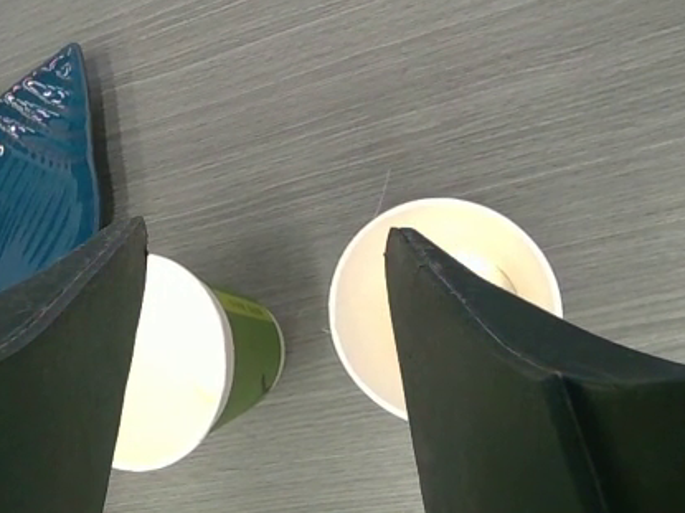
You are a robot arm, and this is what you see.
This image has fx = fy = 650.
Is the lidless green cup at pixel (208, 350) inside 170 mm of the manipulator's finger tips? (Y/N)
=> Y
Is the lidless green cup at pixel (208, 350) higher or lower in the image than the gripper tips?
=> lower
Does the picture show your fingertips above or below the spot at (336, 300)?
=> above
